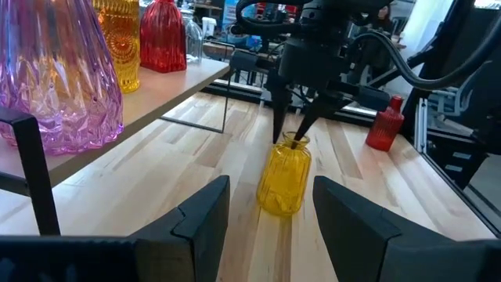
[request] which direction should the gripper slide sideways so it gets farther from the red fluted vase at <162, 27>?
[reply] Right
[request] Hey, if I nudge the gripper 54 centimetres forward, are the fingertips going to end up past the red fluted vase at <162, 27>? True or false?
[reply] True
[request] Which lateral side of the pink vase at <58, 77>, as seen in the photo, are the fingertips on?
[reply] Right
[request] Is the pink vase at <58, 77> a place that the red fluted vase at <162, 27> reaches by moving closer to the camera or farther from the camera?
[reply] Closer
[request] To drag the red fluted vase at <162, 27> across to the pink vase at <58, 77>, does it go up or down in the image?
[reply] Down
